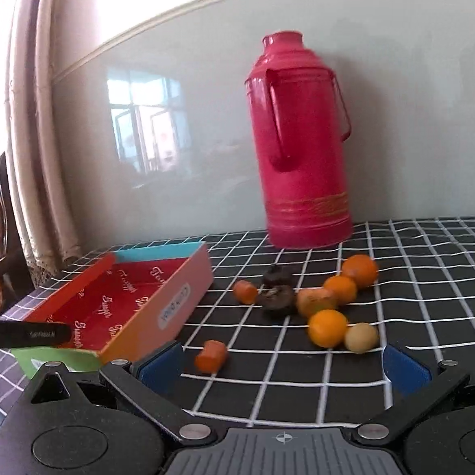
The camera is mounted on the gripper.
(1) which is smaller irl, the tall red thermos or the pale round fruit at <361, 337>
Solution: pale round fruit
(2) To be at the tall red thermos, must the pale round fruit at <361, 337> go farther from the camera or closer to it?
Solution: farther
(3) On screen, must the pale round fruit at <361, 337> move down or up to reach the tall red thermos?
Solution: up
